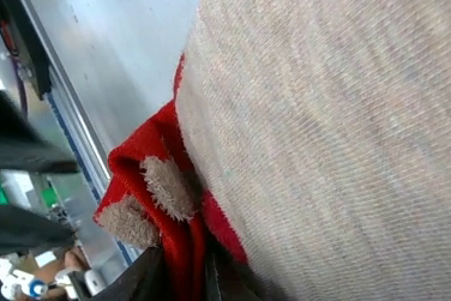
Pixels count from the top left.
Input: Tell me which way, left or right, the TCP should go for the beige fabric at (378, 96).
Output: right
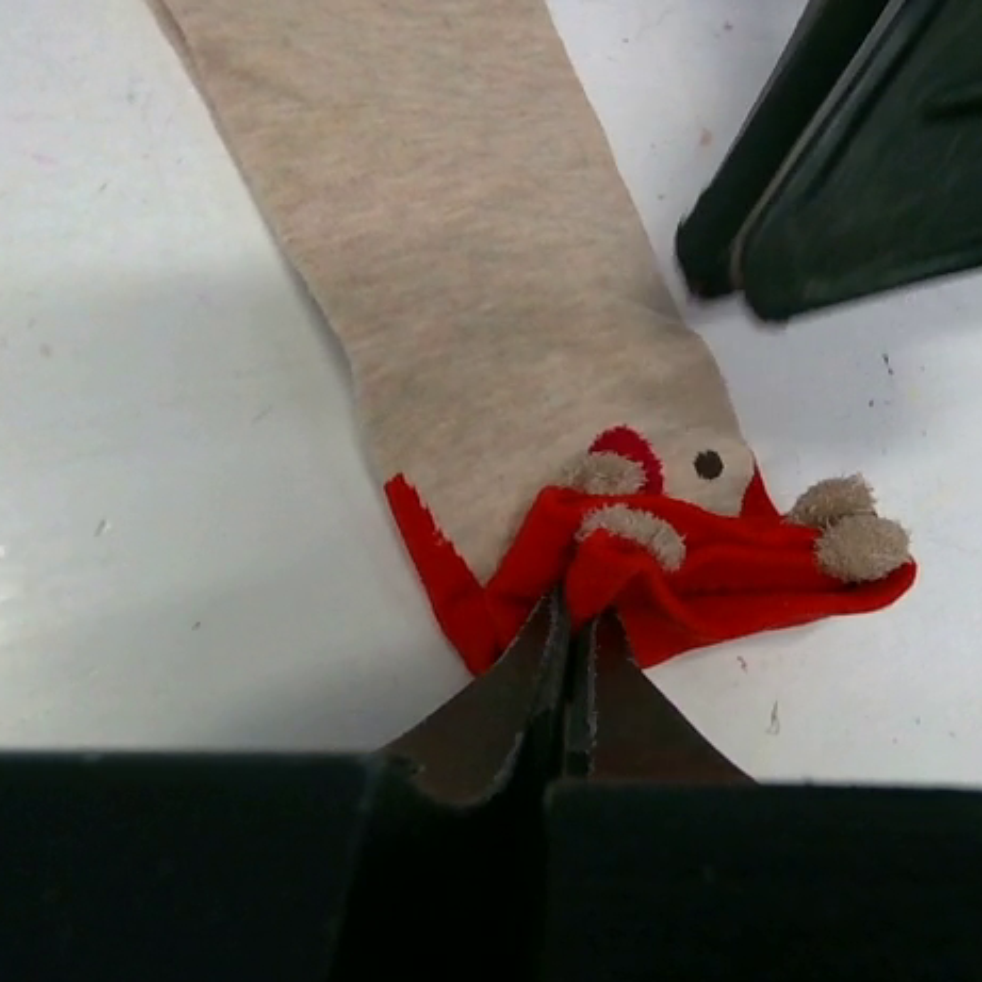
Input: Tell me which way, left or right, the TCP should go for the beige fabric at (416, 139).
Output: left
